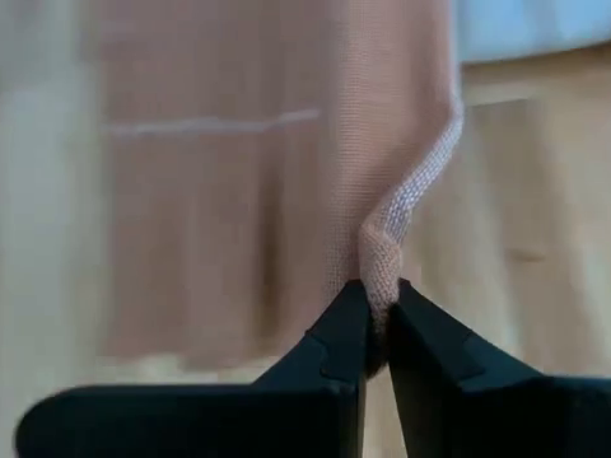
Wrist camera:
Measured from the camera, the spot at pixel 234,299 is 0.236 m away.
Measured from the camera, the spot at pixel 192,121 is 0.266 m away.
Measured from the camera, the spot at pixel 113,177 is 0.272 m away.
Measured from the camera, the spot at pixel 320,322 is 0.078 m away.
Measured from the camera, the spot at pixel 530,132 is 0.245 m away.
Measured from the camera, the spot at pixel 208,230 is 0.249 m away.
